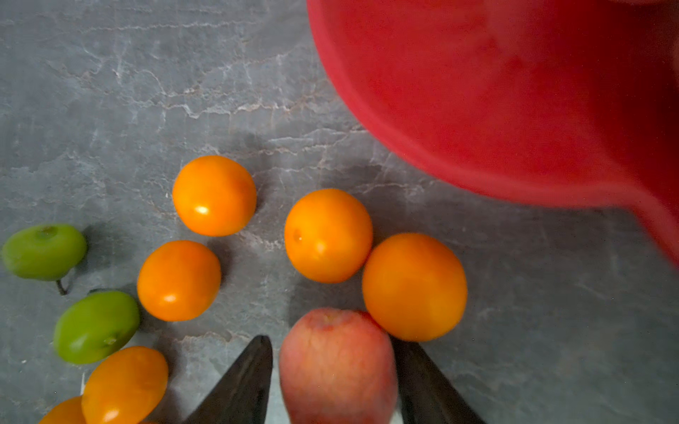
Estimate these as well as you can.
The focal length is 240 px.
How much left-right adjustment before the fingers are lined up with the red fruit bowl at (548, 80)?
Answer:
Right by 2.8in
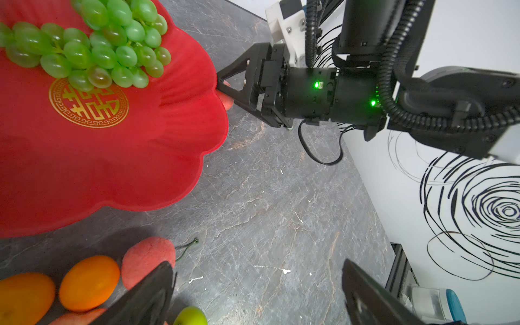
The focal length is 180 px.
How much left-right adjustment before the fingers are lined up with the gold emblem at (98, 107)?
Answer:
Left by 6.4in
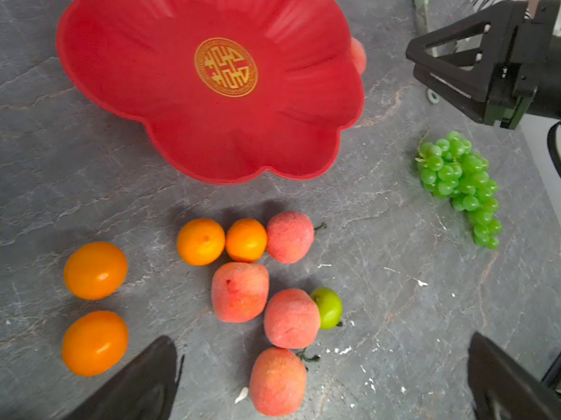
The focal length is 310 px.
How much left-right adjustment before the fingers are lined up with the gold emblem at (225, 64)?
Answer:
Left by 3.7in
